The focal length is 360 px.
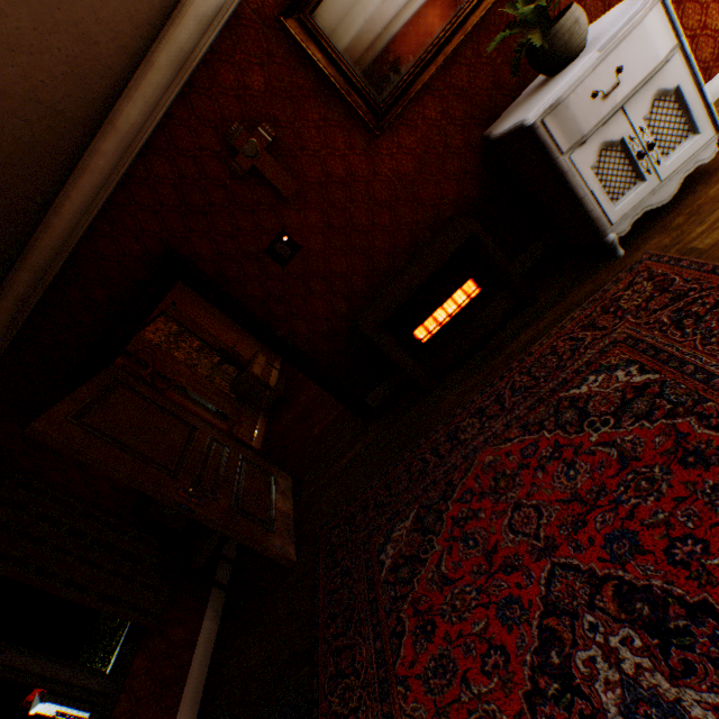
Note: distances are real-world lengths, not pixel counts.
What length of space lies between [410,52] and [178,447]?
12.0ft

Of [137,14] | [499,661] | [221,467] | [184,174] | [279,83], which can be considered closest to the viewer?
[499,661]

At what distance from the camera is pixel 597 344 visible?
7.34 feet

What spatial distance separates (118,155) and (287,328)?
180 cm

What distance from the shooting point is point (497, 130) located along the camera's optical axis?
254 centimetres

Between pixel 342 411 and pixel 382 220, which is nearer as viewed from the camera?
pixel 382 220

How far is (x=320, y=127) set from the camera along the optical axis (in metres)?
2.75

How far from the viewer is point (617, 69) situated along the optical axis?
2.07 meters

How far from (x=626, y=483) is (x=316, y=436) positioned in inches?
134

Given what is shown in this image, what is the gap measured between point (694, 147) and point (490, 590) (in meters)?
2.99

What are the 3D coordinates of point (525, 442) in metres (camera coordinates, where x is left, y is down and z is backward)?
(-1.00, 0.50, -2.16)

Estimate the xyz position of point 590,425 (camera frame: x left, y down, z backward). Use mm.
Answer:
(-1262, 359, -1966)

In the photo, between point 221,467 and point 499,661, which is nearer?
point 499,661

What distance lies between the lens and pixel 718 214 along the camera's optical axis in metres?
2.21

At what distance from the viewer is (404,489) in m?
2.69

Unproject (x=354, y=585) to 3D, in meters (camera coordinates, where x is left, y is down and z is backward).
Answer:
(0.03, 1.56, -2.47)

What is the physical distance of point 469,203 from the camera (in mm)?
3080

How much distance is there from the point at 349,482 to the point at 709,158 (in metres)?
3.57

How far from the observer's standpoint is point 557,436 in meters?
2.04

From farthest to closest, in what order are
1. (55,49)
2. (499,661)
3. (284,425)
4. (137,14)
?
1. (284,425)
2. (137,14)
3. (55,49)
4. (499,661)

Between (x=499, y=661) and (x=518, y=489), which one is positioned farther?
(x=518, y=489)

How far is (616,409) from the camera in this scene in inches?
74.4

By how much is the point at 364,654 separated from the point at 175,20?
13.4 feet
